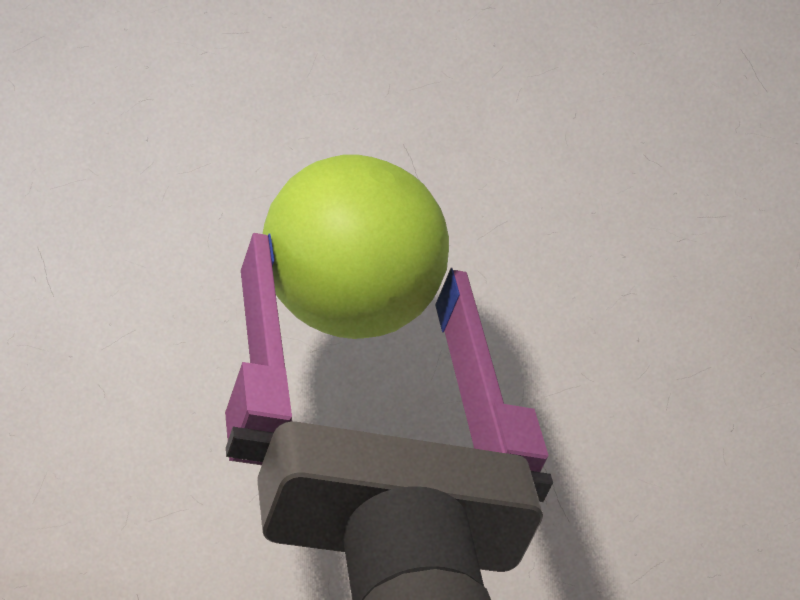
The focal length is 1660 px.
[request] Depth reading at the surface at (x=213, y=428) in centimeters? Answer in JSON.
[reply] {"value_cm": 80.1}
[request] Which sits closer to the camera, the surface at (x=354, y=582) or the surface at (x=198, y=383), in this frame? Answer in JSON.
[reply] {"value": "surface at (x=354, y=582)"}
[request] depth from camera for the surface at (x=583, y=192)
In centimeters, please. Answer in JSON.
[reply] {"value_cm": 87.3}
[request] Give me the direct distance from the surface at (x=198, y=383) to the surface at (x=197, y=332). In centimeters, please. Answer in JSON.
[reply] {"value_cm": 2.9}
